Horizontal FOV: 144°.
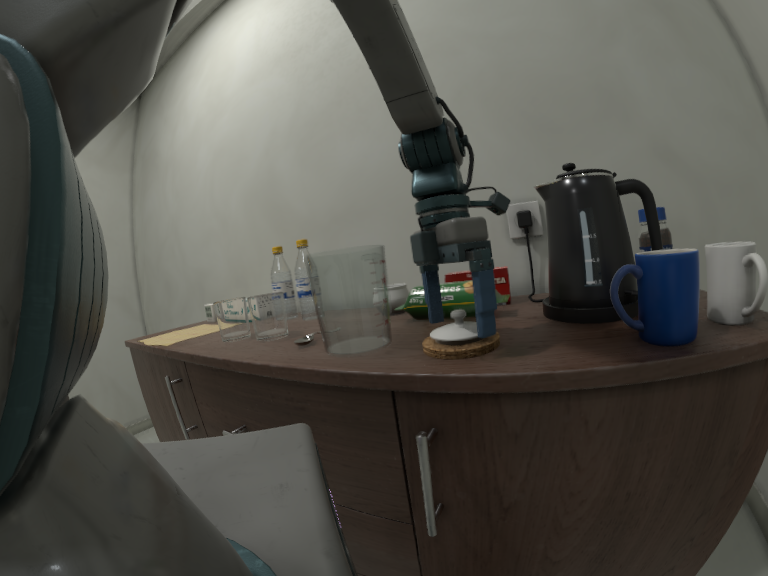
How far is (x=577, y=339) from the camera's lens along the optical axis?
0.31 m

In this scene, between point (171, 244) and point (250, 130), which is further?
point (171, 244)

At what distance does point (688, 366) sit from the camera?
180mm

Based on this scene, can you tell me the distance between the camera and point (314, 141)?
0.91 m

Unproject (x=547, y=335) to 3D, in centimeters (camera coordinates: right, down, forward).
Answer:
(21.2, 6.1, 35.4)

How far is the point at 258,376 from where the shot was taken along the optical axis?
450 mm

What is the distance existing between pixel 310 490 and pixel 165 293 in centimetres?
189.5

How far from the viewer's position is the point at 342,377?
35.5cm

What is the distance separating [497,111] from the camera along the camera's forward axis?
25.84 inches

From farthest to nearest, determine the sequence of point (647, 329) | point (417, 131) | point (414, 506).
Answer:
1. point (414, 506)
2. point (417, 131)
3. point (647, 329)

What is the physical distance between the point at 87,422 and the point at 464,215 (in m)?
0.37

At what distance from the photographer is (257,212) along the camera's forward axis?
1067 millimetres

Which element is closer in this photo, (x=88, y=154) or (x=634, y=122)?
(x=634, y=122)

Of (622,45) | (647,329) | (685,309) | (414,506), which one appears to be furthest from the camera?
(622,45)

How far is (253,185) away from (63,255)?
3.887ft

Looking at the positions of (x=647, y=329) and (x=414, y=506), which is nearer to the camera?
(x=647, y=329)

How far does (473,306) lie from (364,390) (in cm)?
25.5

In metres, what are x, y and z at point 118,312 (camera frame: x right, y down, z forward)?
(-1.934, 0.178, 1.628)

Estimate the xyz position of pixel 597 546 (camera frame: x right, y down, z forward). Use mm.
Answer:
(292, 354, 235)

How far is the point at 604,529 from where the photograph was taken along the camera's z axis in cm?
23.2

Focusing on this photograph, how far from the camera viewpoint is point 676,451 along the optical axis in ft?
0.63

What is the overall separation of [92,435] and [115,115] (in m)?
0.13

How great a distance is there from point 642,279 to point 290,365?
445mm
